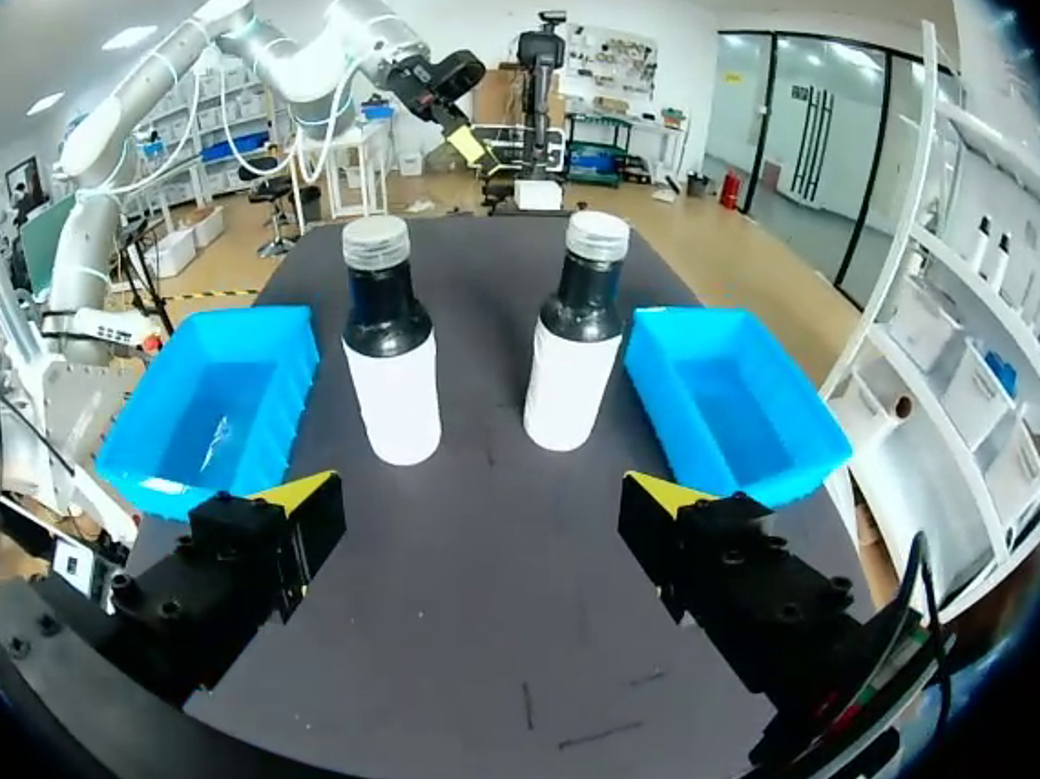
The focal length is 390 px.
the bottle @ (579, 327) grasp width: 5.8cm
estimated depth of the grey cap @ (376, 241): 19.9cm
